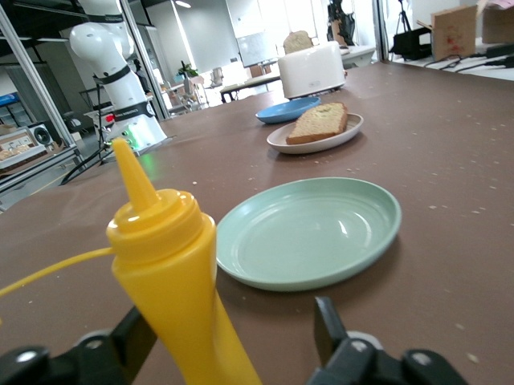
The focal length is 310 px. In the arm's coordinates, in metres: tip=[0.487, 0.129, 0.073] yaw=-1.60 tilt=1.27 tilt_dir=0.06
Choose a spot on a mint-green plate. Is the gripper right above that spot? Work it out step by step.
Mint-green plate: at (309, 233)
Where the gripper would land: below the image
Offset right in the image ≈ 0.049 m
Offset up in the image ≈ 0.169 m
Image right, in the arm's axes = (cos(yaw), sin(yaw)) = (cos(-1.60), sin(-1.60)) = (-0.029, -1.000)
Image up, in the arm's axes = (-sin(yaw), cos(yaw)) = (1.000, -0.029)
Move = offset right × image right + offset up × image up = 0.049 × (-0.029, -1.000) + 0.169 × (1.000, -0.029) = (0.168, -0.054) m
Goal = tip + move = (0.487, 0.129) + (0.168, -0.054) = (0.655, 0.075) m
Distance to move = √(0.168² + (-0.054)²) = 0.176 m
Lined up (within 0.02 m)? 0.176 ≥ 0.02, so no
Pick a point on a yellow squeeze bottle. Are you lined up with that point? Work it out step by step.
Yellow squeeze bottle: at (173, 273)
Where the gripper would land: below the image
Offset right in the image ≈ -0.005 m
Offset up in the image ≈ -0.037 m (measured parallel to the ground, though from here the point appears above the landing spot)
Image right, in the arm's axes = (cos(yaw), sin(yaw)) = (cos(-1.60), sin(-1.60)) = (-0.029, -1.000)
Image up, in the arm's axes = (-sin(yaw), cos(yaw)) = (1.000, -0.029)
Move = offset right × image right + offset up × image up = -0.005 × (-0.029, -1.000) + (-0.037) × (1.000, -0.029) = (-0.037, 0.006) m
Goal = tip + move = (0.487, 0.129) + (-0.037, 0.006) = (0.450, 0.135) m
Distance to move = √((-0.037)² + 0.006²) = 0.037 m
Lined up (within 0.02 m)? 0.037 ≥ 0.02, so no
